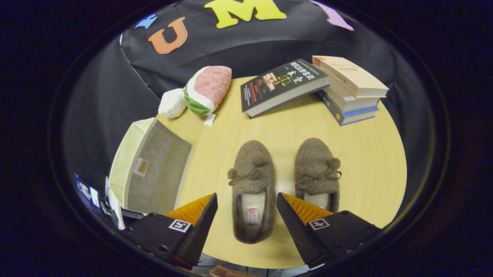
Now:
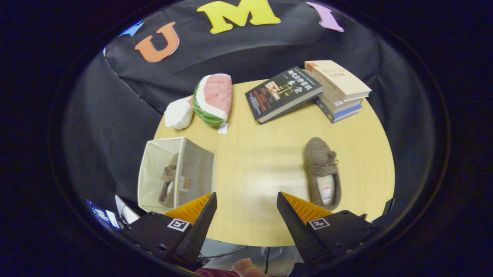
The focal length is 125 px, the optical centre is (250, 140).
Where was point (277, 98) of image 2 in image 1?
[272, 89]
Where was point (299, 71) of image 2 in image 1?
[302, 63]
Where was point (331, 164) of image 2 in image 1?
[330, 177]
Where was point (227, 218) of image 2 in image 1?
hidden
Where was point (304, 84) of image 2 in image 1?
[306, 74]
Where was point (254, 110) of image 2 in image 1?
[244, 101]
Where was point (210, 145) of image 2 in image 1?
[192, 136]
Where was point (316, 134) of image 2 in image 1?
[316, 135]
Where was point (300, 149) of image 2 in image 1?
[293, 151]
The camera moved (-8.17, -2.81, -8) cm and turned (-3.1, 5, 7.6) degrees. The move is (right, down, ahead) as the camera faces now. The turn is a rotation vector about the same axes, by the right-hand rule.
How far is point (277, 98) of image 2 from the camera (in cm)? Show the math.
Same point in image 1: (272, 89)
Lens distortion: too large to triangulate
Depth by eye: about 40.0 cm
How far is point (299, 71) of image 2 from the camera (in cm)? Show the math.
Same point in image 1: (302, 63)
Lens distortion: too large to triangulate
Depth by eye: about 38.4 cm
